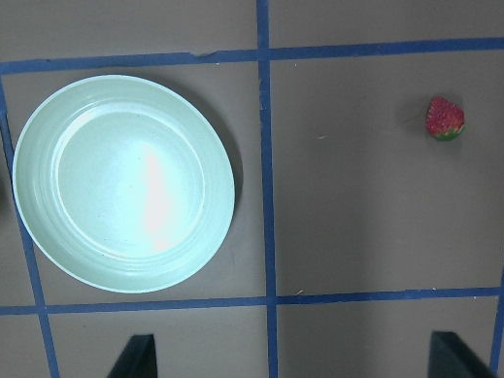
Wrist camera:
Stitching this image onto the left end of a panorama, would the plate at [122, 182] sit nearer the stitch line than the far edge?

no

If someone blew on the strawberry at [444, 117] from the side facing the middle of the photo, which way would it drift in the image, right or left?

right

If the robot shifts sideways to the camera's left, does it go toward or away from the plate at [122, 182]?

toward

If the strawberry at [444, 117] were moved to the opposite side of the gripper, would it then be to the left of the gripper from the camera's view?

yes

